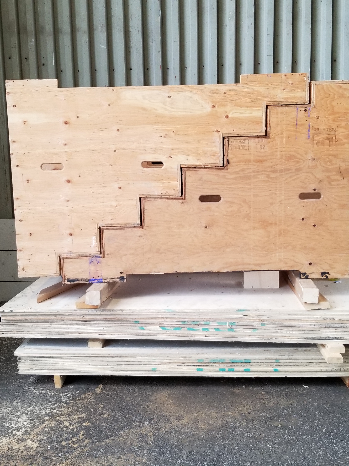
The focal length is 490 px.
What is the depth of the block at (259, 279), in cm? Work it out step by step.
Opposite edges: (243, 279), (279, 279)
Real span ≈ 24.9 cm
Span in pixels = 279 - 243 = 36 px
Distance from the camera = focal length × real span / span in pixels = 490 × 24.9 / 36 = 338.9 cm
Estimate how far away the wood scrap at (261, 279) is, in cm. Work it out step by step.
Opposite edges: (243, 279), (279, 279)
Real span ≈ 24.9 cm
Span in pixels = 279 - 243 = 36 px
Distance from the camera = focal length × real span / span in pixels = 490 × 24.9 / 36 = 338.9 cm
